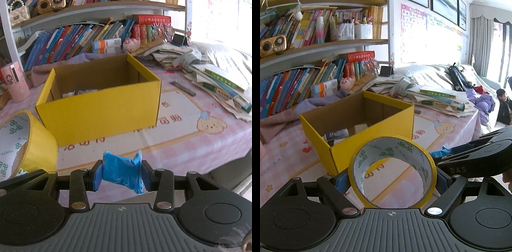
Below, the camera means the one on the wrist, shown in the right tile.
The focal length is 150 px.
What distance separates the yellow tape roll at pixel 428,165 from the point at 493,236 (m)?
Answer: About 0.092 m apart.
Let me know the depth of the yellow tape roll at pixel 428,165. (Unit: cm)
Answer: It's roughly 12.2 cm from the lens.
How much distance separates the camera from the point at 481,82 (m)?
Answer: Its depth is about 2.077 m.
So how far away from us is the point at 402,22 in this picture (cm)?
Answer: About 118.6 cm from the camera.
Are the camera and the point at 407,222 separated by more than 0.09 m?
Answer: no
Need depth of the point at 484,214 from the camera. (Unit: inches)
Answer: Roughly 1.8 in from the viewpoint.
